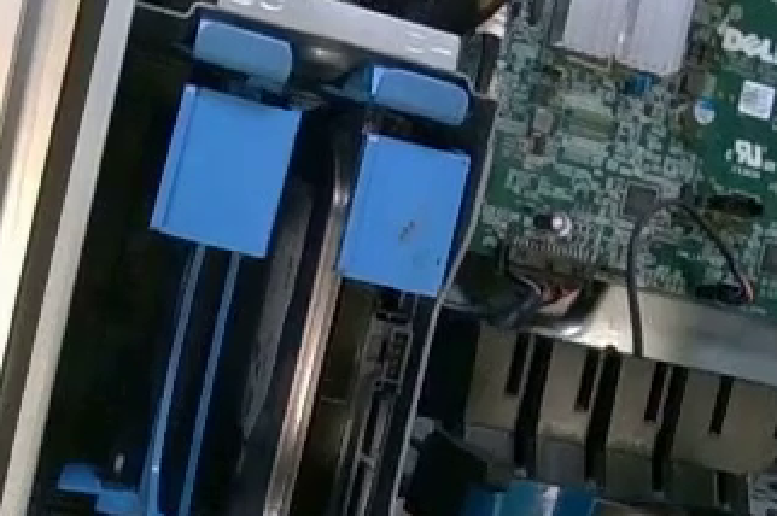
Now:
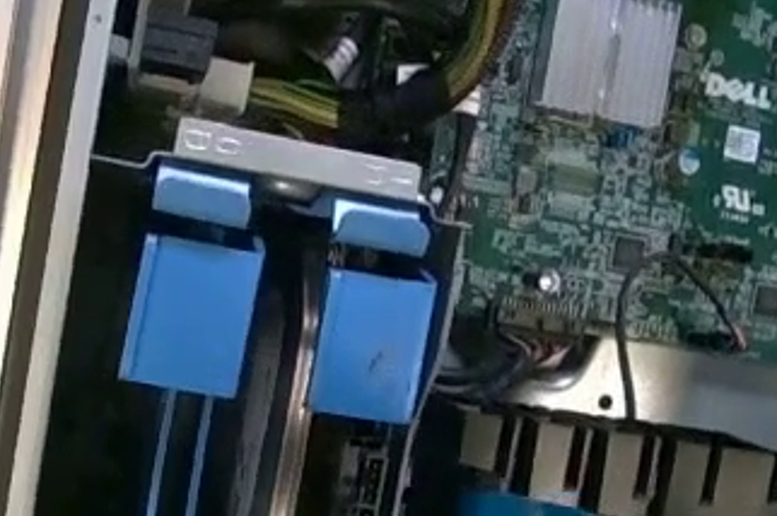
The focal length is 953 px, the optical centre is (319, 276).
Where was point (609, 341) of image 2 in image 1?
[618, 287]
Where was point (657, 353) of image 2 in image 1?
[664, 303]
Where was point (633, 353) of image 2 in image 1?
[642, 299]
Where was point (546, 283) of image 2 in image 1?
[558, 224]
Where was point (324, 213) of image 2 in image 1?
[360, 88]
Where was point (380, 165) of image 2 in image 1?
[420, 33]
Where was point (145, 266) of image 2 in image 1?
[183, 115]
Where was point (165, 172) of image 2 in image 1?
[207, 22]
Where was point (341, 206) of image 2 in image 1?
[380, 71]
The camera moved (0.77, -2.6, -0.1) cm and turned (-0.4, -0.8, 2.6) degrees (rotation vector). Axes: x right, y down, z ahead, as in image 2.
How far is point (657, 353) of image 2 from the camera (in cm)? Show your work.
Same point in image 1: (664, 303)
Lens distortion: small
With the camera's turn undone = (664, 303) rotated by (0.4, 0.8, -2.6) degrees = (680, 280)
Disparity in y = 280 - 353 = -73 px
Pixels from centre = 280 - 276 = 4 px
Depth = (focal length · move down - pixels from centre · move ahead) / disparity = (953 · (-2.6) - 4 · (-0.1)) / (-73) = (-2477.8 - (-0.4)) / (-73) = -2477.4 / (-73) = 33.9 cm
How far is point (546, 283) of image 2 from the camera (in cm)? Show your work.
Same point in image 1: (558, 224)
Lens distortion: small
With the camera's turn undone = (558, 224) rotated by (0.4, 0.8, -2.6) degrees = (570, 206)
Disparity in y = 206 - 283 = -77 px
Pixels from centre = 206 - 276 = -70 px
Depth = (focal length · move down - pixels from centre · move ahead) / disparity = (953 · (-2.6) - (-70) · (-0.1)) / (-77) = (-2477.8 - 7) / (-77) = -2484.8 / (-77) = 32.3 cm
